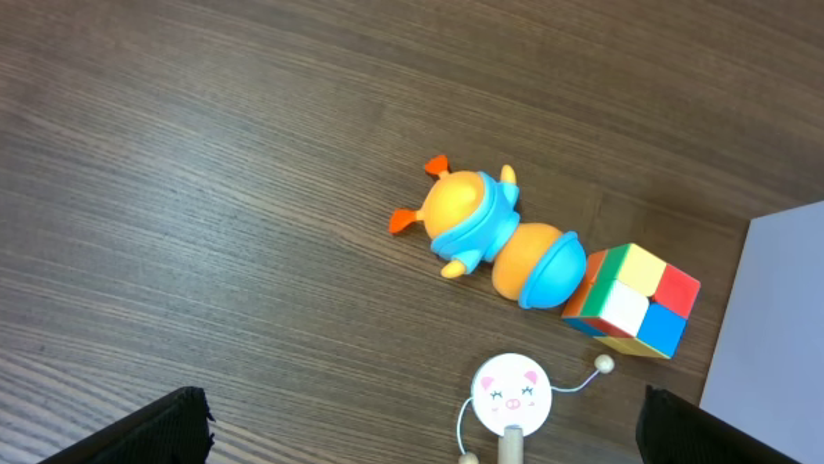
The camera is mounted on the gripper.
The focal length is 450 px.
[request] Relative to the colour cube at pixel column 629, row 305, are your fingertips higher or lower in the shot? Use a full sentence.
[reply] In the shot, the fingertips appear lower than the colour cube at pixel column 629, row 305.
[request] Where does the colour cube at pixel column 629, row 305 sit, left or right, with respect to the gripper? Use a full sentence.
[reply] Horizontally, the colour cube at pixel column 629, row 305 is offset from the gripper to the right.
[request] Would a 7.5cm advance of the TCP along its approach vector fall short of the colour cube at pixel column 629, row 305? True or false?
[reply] true
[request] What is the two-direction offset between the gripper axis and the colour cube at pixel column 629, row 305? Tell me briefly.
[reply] Move 11.5cm right and 6.7cm down.
